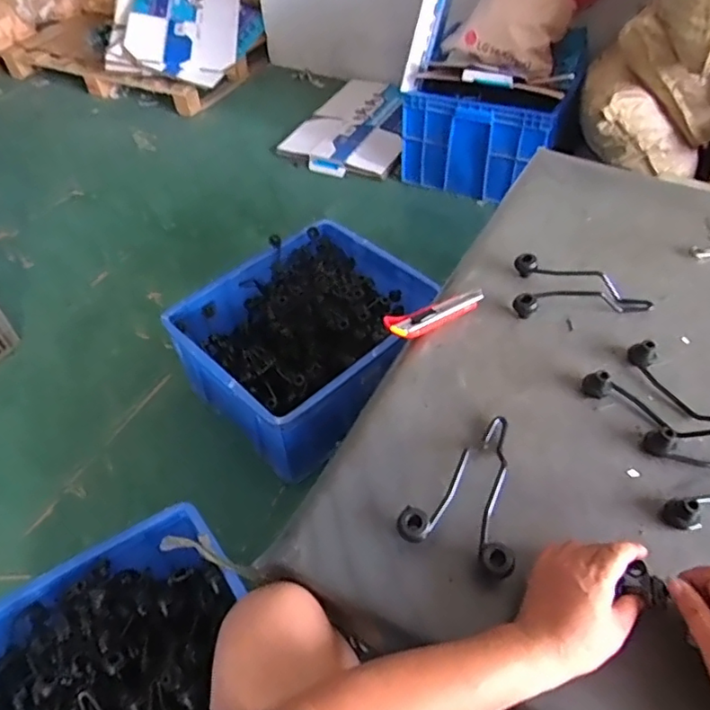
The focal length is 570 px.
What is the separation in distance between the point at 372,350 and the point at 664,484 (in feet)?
2.651

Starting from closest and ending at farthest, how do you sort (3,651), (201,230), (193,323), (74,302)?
(3,651)
(193,323)
(74,302)
(201,230)

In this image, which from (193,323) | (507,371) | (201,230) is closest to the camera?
(507,371)

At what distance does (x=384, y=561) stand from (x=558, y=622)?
6.87 inches

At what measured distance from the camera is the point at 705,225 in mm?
943

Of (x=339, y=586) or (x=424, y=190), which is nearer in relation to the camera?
(x=339, y=586)

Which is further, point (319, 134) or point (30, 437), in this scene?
point (319, 134)

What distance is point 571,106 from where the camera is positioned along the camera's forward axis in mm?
2029

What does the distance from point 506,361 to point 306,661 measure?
44.5cm

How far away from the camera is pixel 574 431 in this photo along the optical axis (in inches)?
27.54

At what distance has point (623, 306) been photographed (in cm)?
81.8

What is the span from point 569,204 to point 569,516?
57.4cm

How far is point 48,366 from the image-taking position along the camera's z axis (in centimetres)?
173.3

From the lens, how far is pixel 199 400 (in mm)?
1613

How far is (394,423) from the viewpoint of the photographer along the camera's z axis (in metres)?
0.701

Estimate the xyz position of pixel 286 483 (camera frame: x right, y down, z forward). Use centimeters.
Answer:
(-17.9, 33.5, 148.7)

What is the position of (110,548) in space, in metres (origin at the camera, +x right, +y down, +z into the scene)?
(-0.463, 0.368, 1.086)

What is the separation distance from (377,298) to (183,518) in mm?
812

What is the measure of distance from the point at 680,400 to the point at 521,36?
1781mm

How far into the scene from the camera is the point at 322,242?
1.676 m

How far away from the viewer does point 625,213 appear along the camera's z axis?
3.185 feet

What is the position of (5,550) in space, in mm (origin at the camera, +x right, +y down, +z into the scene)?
(-850, 476, 1393)

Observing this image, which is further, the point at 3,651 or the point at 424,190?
the point at 424,190
